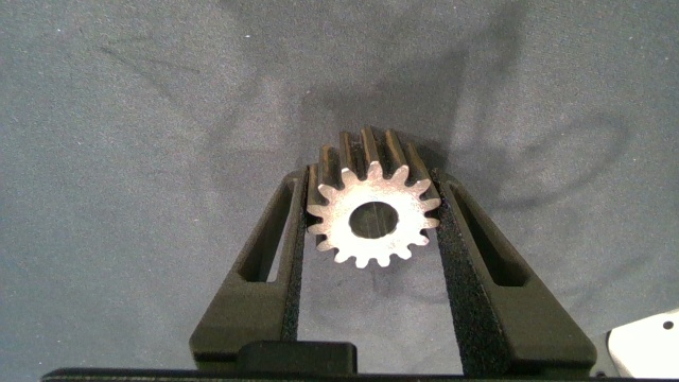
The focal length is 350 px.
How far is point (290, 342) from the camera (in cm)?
6.0
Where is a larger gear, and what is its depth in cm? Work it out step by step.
Position in the image: (373, 195)
Edge pixels: (308, 198), (438, 198)
Apparent size = 438 − 308 = 130 px
Real size ≈ 4.1 cm
Depth = focal length × real size ÷ apparent size = 350 × 4.1 ÷ 130 = 11.0 cm
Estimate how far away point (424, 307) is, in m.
0.173
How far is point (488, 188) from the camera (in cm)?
13.5
